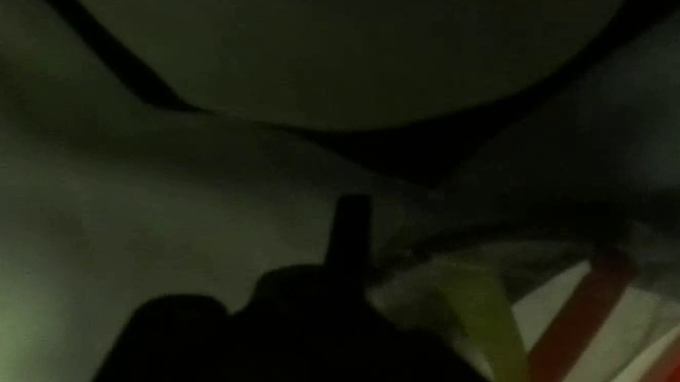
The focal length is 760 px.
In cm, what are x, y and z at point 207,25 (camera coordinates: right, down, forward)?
(-2.1, -2.7, 12.4)

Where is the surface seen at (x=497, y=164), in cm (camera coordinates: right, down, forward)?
(3.2, -0.5, 15.0)

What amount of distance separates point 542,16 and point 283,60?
0.044 meters

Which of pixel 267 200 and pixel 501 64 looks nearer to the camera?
pixel 501 64

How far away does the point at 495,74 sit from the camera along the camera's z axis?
0.131 metres

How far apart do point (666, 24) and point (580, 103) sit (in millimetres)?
21

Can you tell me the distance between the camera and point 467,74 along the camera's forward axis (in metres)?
0.131

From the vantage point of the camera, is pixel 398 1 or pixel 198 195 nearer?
pixel 398 1

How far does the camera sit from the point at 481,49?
12.7 centimetres

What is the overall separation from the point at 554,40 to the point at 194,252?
9.4cm

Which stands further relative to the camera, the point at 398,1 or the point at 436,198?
the point at 436,198

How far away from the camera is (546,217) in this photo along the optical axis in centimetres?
16.1

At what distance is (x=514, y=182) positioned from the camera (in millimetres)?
154

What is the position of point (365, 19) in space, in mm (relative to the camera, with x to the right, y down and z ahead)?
(4, -28, 122)

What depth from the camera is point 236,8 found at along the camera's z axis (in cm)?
12.1

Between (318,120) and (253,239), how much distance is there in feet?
0.143

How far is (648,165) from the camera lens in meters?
0.153

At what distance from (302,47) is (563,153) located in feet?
0.189

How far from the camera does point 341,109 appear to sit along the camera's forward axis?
13.7 centimetres

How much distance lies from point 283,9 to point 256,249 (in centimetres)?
7.0

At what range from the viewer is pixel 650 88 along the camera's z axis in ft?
0.449
